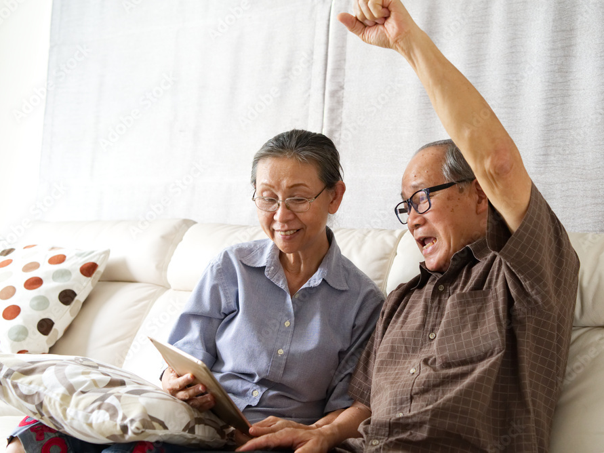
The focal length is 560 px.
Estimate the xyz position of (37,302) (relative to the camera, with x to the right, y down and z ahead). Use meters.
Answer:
(-0.96, 0.28, 2.07)

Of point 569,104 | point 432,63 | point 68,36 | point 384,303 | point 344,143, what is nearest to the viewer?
point 432,63

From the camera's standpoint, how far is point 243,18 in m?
2.63

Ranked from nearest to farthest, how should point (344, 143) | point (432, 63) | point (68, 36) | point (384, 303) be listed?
point (432, 63)
point (384, 303)
point (344, 143)
point (68, 36)

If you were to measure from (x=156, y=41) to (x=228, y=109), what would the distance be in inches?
25.1

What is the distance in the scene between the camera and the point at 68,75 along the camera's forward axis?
126 inches

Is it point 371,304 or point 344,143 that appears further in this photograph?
point 344,143

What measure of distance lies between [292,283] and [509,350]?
24.8 inches

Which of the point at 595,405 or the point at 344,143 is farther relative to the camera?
the point at 344,143

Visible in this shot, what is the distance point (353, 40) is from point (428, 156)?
3.56 ft

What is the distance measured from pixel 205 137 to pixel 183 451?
1.75 meters

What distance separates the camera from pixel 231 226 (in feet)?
7.11

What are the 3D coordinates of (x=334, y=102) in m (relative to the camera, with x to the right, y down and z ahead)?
(0.14, -0.52, 2.33)

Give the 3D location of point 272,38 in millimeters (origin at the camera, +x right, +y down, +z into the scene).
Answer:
(-131, -845, 2530)

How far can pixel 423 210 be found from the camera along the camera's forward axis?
53.9 inches

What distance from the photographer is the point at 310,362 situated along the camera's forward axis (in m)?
1.44

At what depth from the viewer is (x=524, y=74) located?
6.25 ft

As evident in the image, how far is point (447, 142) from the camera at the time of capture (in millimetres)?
1392

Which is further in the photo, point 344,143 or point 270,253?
point 344,143

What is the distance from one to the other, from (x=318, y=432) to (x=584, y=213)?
1.12 meters

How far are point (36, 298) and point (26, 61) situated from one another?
1839 millimetres

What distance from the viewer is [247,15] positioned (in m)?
2.62

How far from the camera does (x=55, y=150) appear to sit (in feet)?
10.5
